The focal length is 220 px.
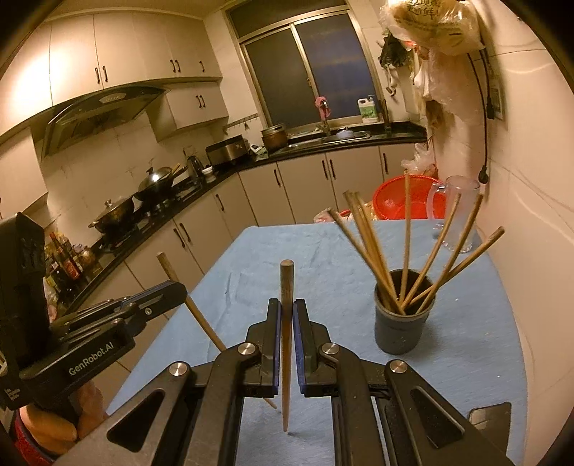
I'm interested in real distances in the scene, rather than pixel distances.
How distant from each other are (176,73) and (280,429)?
6.610 feet

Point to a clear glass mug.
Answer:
(457, 215)

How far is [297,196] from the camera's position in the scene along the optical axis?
163.4cm

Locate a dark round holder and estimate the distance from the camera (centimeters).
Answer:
(401, 319), 21.2 centimeters

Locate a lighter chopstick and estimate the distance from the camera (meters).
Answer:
(286, 283), 0.114 meters

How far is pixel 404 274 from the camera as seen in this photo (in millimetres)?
257

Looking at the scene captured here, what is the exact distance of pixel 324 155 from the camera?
4.479ft

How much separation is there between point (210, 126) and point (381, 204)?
203.2 centimetres

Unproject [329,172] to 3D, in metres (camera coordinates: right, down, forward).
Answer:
(0.327, -0.519, 1.426)

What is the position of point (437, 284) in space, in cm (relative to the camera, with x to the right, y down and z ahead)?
(17.2, 4.0, 19.7)

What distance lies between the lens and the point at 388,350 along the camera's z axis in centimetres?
26.2

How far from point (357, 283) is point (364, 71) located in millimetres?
1920

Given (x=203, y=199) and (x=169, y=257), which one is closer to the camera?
(x=169, y=257)

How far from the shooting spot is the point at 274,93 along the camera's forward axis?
5.672 ft

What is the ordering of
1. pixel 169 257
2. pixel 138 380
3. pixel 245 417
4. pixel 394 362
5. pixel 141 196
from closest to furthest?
pixel 394 362
pixel 245 417
pixel 138 380
pixel 169 257
pixel 141 196

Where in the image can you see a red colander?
[402,201]

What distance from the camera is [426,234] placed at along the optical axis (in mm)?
448

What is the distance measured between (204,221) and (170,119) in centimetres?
89.0

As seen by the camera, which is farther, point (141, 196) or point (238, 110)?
point (238, 110)

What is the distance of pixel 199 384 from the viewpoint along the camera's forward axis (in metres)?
0.064

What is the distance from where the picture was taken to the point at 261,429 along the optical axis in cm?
22.0
